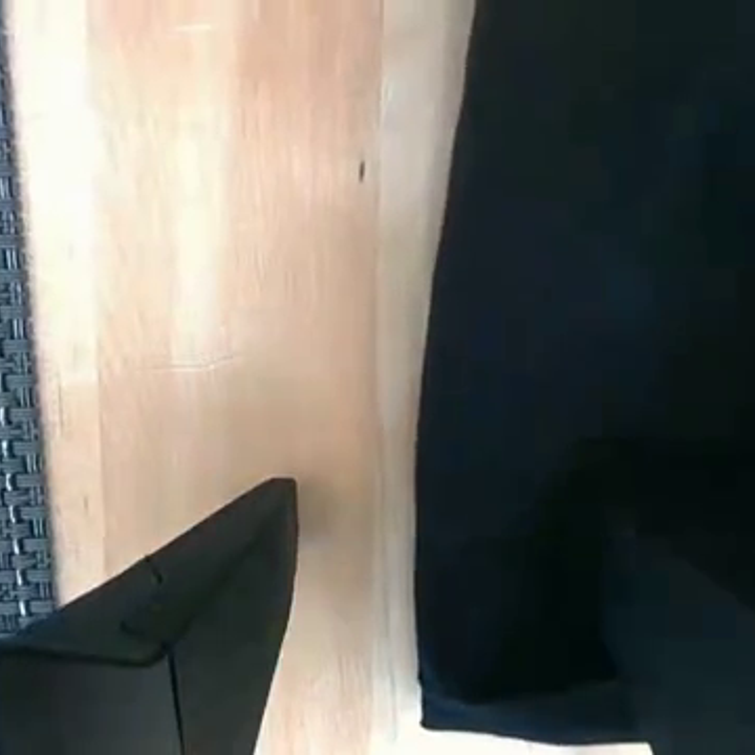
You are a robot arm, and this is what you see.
For the fingers to line up with the black napkin located at (703,273), the hand should shift 4.0 cm to the right.
Ignoring sideways offset, the black napkin located at (703,273) is ahead of the fingertips along the gripper's pointing direction by 0.6 cm.
